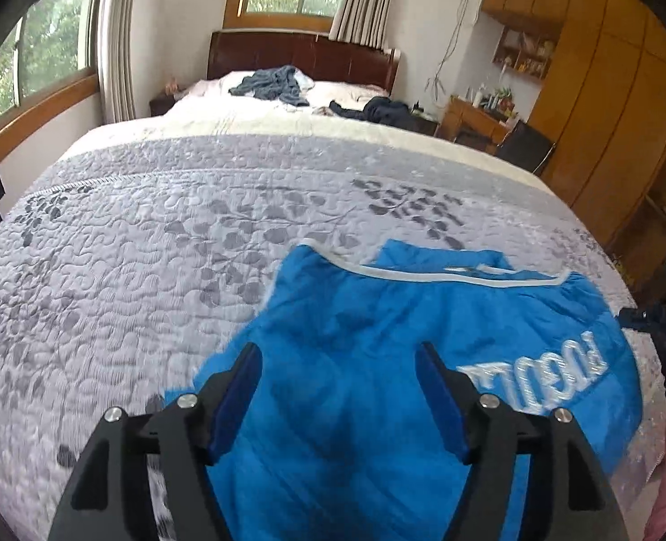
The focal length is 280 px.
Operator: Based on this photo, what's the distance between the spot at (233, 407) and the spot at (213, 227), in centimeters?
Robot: Around 24.4 cm
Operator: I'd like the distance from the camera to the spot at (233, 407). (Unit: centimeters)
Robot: Around 7.9 cm
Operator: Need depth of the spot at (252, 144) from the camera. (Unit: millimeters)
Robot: Around 438 mm
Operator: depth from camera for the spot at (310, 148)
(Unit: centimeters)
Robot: Around 45.3 cm
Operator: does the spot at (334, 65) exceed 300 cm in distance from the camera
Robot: No
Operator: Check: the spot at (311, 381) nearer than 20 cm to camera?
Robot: Yes
